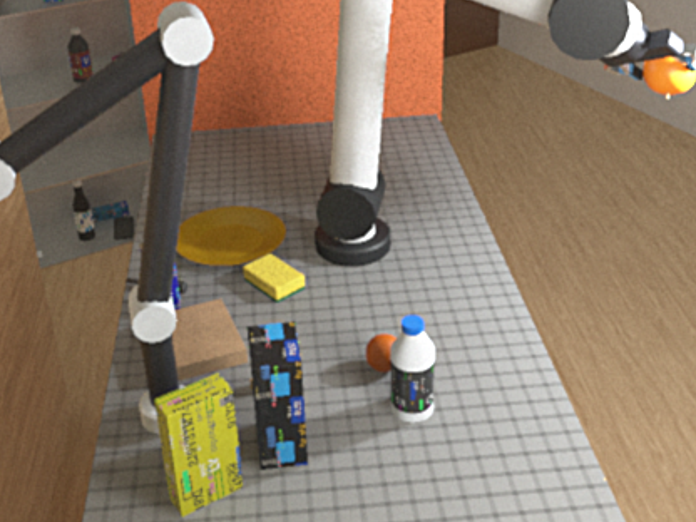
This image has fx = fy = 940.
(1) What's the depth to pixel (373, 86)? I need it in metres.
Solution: 1.50m
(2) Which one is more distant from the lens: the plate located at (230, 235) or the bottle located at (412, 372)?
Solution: The plate
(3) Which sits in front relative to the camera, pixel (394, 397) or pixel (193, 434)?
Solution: Pixel (193, 434)
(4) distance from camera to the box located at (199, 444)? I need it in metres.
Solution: 1.16m
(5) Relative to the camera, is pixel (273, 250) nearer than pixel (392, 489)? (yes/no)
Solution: No
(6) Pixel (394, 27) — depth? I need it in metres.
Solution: 2.07m
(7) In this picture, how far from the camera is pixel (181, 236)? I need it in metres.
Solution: 1.73m
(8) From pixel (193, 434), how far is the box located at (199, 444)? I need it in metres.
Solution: 0.02m
